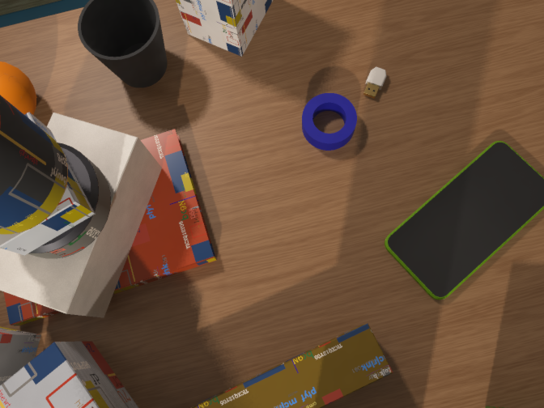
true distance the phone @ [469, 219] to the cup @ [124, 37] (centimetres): 38.5
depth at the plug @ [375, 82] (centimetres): 52.3
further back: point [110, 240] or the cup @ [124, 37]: cup @ [124, 37]
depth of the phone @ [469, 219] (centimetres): 48.6
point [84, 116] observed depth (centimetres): 53.8
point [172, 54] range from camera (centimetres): 55.2
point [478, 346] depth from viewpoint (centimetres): 46.6
